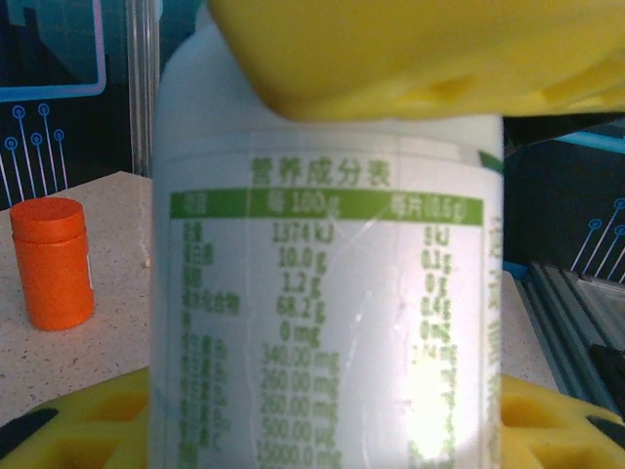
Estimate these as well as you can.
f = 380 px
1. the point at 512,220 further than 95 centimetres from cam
No
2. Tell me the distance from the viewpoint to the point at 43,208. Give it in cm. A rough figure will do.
31 centimetres
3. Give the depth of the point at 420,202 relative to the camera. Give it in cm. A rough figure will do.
4 centimetres
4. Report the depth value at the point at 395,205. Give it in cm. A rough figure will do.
4 centimetres
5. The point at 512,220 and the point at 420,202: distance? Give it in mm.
645 millimetres
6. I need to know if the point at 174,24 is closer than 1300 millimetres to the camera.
Yes
